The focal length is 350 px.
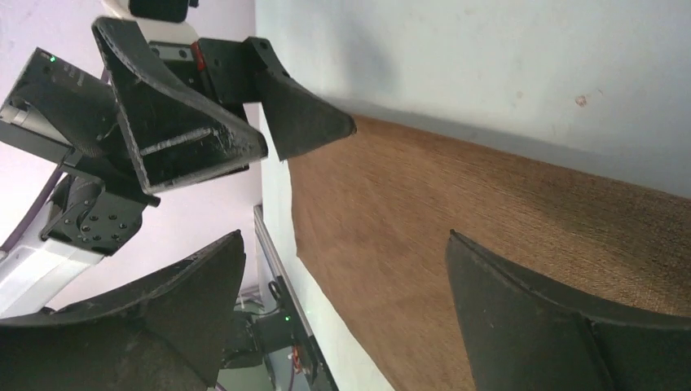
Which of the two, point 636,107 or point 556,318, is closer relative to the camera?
point 556,318

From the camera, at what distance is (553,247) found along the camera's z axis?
0.152 meters

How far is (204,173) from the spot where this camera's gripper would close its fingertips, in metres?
0.093

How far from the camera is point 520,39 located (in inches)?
6.02

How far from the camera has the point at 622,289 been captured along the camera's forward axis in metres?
0.129

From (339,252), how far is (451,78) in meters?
0.239

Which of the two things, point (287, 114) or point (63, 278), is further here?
point (63, 278)

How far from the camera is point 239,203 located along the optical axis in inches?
31.92

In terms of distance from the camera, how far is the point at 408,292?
0.268 metres

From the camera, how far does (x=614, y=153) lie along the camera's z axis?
127 mm

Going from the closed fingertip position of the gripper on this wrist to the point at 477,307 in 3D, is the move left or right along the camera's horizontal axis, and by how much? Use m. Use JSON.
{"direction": "right", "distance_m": 0.043}

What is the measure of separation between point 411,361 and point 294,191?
286mm

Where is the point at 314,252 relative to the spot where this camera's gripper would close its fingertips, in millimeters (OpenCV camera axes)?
(-43, 57, 315)

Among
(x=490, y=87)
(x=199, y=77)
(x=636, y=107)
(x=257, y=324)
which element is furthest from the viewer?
(x=257, y=324)

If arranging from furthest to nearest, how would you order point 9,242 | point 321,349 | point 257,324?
1. point 257,324
2. point 321,349
3. point 9,242

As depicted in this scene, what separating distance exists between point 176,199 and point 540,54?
2.439 feet

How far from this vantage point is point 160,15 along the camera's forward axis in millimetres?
243

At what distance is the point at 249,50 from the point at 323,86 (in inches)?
3.69

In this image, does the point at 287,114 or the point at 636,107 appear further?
the point at 287,114

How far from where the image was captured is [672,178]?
4.44 inches

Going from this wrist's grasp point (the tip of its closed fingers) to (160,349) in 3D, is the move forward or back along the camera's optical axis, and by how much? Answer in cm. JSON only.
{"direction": "back", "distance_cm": 6.8}

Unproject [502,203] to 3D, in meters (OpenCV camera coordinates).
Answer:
(0.076, 0.004, 0.174)

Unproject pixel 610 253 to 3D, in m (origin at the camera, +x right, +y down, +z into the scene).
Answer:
(0.098, 0.022, 0.130)

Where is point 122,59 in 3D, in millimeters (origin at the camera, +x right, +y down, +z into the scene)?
(-122, -74, 187)

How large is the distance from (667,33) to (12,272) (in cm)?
45.1

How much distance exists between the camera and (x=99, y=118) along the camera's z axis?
0.258 m
